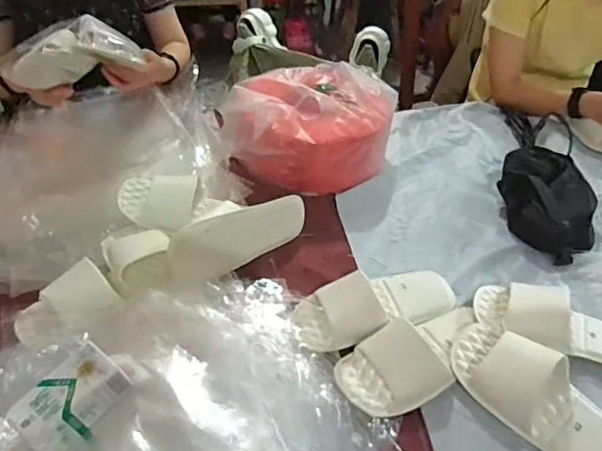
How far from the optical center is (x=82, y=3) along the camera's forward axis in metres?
1.060

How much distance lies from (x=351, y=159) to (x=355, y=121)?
64 mm

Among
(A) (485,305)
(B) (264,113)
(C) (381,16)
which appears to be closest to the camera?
(A) (485,305)

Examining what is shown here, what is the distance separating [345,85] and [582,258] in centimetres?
49.1

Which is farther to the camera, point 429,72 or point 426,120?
point 429,72

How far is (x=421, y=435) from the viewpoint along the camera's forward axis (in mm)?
562

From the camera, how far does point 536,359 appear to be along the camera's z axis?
55.9 cm

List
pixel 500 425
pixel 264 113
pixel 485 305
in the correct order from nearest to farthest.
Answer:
pixel 500 425
pixel 485 305
pixel 264 113

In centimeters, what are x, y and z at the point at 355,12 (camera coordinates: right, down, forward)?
(26.7, -103.3, 239.9)

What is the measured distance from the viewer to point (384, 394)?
59.2 centimetres

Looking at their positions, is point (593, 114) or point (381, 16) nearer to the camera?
point (593, 114)

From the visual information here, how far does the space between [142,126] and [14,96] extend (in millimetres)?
364

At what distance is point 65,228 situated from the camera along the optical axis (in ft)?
2.490

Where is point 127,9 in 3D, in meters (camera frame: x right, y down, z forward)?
(-0.382, -0.475, 1.089)

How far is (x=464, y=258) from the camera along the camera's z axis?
772mm

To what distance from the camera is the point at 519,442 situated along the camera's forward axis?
1.794 ft

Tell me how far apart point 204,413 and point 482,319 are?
0.377m

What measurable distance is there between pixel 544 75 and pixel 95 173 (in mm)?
996

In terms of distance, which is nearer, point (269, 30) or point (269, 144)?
point (269, 144)

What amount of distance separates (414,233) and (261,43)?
2.676 feet

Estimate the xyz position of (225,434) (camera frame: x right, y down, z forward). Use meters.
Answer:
(-0.078, 0.215, 0.507)

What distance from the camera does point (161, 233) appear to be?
755 millimetres

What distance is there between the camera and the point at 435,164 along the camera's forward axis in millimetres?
939
